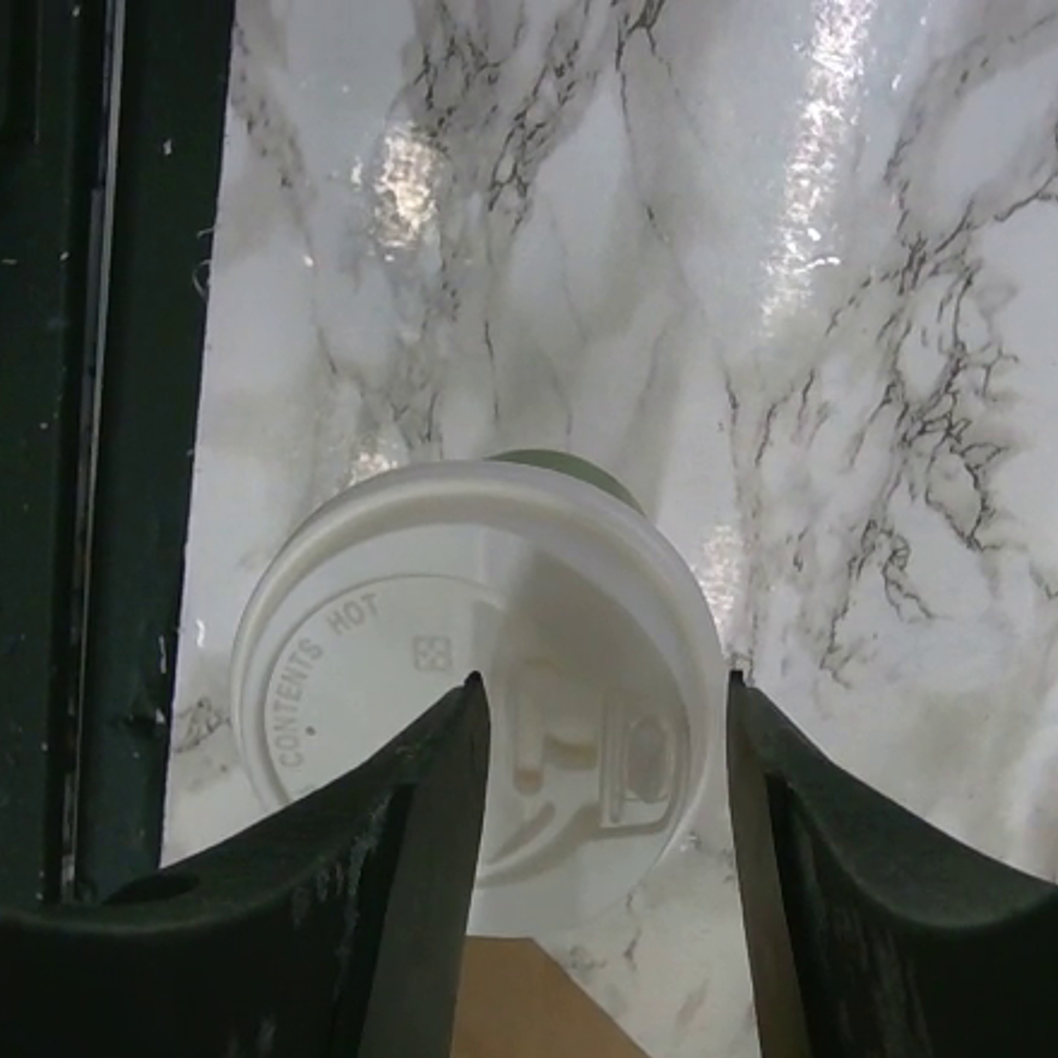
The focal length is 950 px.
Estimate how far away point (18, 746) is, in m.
0.295
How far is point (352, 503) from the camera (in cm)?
14.5
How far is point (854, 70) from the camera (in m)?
0.235
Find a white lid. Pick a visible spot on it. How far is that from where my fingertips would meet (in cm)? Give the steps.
Where the fingertips would meet: at (604, 707), depth ≈ 14.9 cm
White lid: at (436, 575), depth ≈ 14.5 cm
Forward = object depth - fingertip depth = 14.5 - 14.9 = -0.4 cm
Right of the fingertips ≈ -2.6 cm
Down from the fingertips ≈ -2.1 cm
Distance = sqrt(forward^2 + right^2 + down^2) = sqrt((-0.4)^2 + (-2.6)^2 + (-2.1)^2) = 3.4 cm
